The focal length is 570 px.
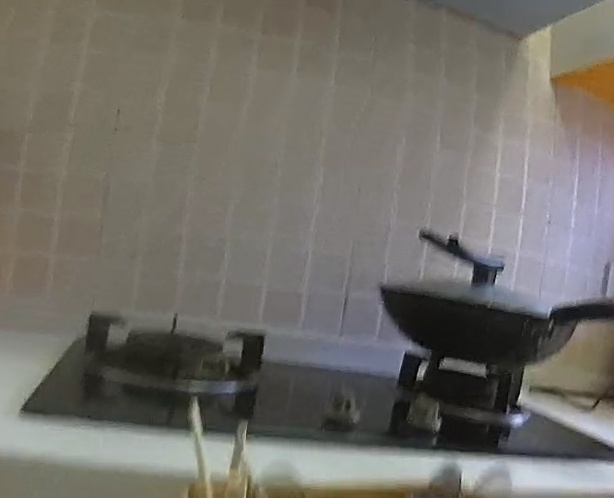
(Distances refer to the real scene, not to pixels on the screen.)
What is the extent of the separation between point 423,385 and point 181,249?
18.16 inches

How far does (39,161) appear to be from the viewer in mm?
889

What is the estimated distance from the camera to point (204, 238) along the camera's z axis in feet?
3.172

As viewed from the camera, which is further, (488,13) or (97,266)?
(488,13)

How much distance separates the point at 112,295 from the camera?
3.024 feet

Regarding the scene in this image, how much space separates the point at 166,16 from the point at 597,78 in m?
0.890

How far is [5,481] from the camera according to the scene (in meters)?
0.335

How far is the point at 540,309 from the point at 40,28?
3.009 feet

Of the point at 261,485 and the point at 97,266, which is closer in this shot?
the point at 261,485

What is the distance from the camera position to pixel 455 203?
3.619 feet

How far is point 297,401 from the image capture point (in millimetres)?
642

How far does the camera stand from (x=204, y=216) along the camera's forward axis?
0.967 m

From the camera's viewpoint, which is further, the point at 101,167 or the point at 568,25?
the point at 568,25

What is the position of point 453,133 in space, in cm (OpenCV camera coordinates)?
(29.5, -23.9, 110.2)

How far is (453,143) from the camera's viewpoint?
3.618 feet

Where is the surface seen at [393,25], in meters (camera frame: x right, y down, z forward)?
(0.183, -0.451, 1.070)

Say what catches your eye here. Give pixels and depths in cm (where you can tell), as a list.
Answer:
- lidded black wok (484, 313): 68.6 cm
- black gas hob (300, 396)

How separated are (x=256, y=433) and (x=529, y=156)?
928 millimetres
